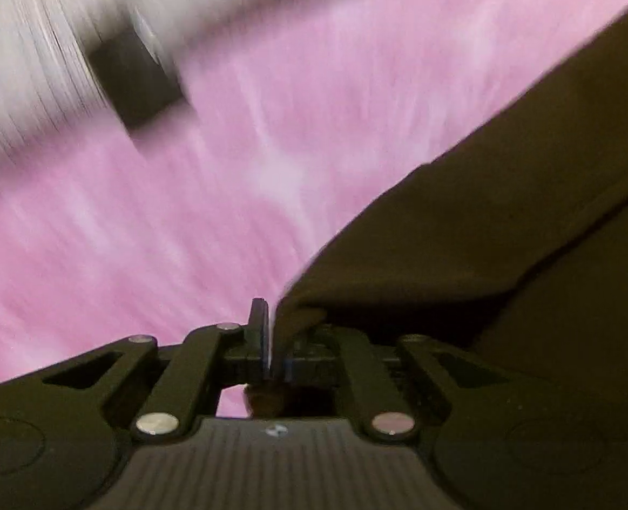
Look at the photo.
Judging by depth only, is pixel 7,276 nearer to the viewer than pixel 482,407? no
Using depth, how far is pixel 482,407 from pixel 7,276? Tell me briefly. About 17.3 inches.
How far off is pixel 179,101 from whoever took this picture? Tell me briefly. Looks like 15.4 inches.
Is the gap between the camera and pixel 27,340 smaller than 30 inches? yes
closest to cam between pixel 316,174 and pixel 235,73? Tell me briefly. Going with pixel 316,174.
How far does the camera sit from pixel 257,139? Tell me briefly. Roughly 13.8 inches.
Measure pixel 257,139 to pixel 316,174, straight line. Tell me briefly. approx 2.7 inches
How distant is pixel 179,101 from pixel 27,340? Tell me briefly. Approximately 11.5 inches.
